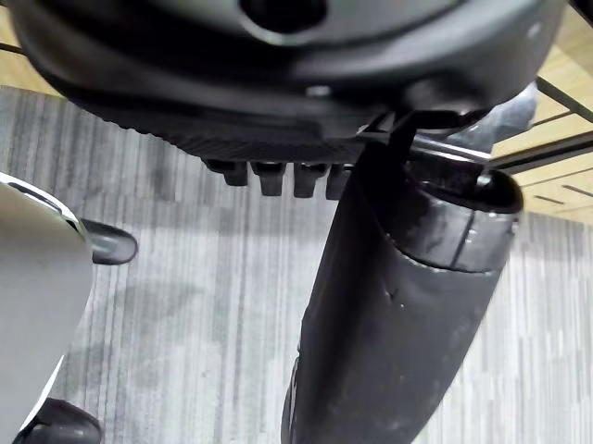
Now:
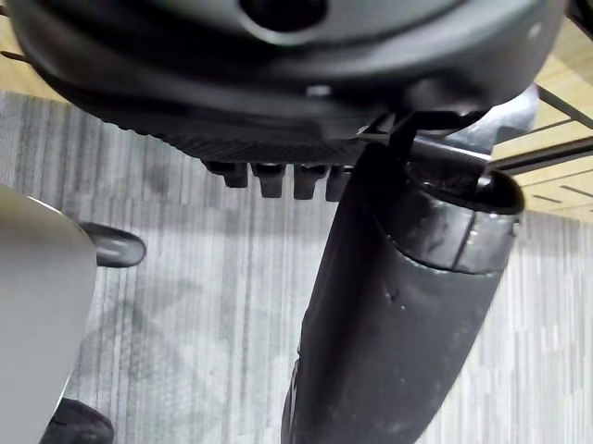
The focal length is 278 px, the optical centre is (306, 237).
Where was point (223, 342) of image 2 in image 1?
[216, 343]
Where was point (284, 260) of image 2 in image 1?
[280, 259]
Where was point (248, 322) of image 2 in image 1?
[242, 322]
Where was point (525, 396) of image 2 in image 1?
[531, 404]
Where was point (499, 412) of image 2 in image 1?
[504, 420]
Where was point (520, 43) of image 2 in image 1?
on the gripper
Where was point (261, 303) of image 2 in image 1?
[256, 304]
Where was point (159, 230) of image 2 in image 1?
[152, 228]
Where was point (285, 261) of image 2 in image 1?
[281, 260]
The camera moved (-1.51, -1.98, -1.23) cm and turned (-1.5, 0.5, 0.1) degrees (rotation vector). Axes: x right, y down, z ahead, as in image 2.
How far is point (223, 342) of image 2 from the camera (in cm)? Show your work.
In image 1: (216, 343)
Lens distortion: small
Without the rotation = (216, 343) rotated by (1.5, -0.5, -0.1) degrees = (214, 335)
Shift in x = 214 - 223 = -9 px, too small to triangulate
Estimated depth ≈ 61.6 cm
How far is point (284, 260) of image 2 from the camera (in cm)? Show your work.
In image 1: (280, 259)
Lens distortion: small
Without the rotation = (280, 259) rotated by (1.5, -0.5, -0.1) degrees = (278, 252)
Shift in y = 252 - 260 = -8 px, too small to triangulate
Estimated depth ≈ 67.8 cm
